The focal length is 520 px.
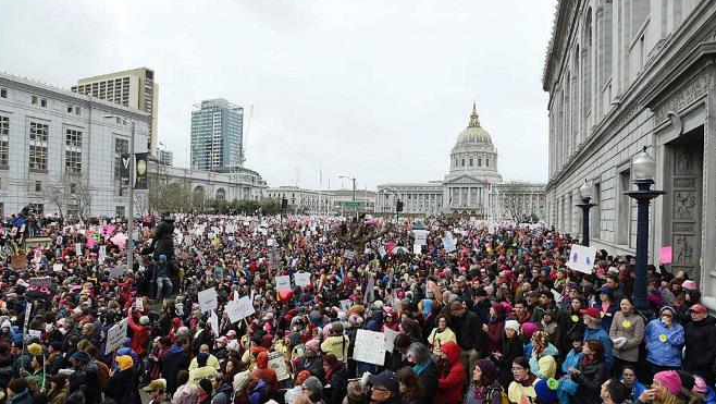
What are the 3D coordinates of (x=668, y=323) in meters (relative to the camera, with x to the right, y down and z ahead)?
(4.03, 1.58, 6.76)

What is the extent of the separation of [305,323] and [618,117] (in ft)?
46.5

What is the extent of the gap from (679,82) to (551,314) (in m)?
7.07

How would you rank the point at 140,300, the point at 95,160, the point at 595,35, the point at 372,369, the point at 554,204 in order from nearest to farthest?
1. the point at 372,369
2. the point at 140,300
3. the point at 595,35
4. the point at 554,204
5. the point at 95,160

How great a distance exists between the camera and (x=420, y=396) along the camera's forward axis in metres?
5.51

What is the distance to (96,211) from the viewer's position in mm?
67385

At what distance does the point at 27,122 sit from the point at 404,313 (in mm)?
64260

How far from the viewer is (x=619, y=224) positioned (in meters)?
18.4

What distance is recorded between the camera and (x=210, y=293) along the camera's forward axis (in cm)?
1186

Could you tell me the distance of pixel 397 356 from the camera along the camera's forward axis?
738cm

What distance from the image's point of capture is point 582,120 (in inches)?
1196

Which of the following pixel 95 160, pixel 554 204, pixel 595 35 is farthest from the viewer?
pixel 95 160

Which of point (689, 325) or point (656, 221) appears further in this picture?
point (656, 221)

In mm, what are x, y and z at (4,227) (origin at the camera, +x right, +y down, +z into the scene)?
(-21112, 1502, 31363)

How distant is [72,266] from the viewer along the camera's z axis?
2115 cm

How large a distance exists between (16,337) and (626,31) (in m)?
20.0

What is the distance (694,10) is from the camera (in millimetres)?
10192

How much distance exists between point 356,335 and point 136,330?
515 centimetres

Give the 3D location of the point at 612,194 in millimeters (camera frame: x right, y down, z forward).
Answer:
(9583, -284, 19696)

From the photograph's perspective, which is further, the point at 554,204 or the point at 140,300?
the point at 554,204

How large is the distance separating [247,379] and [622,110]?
15555 millimetres

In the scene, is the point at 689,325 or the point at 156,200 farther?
the point at 156,200

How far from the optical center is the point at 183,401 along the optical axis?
6.51 m
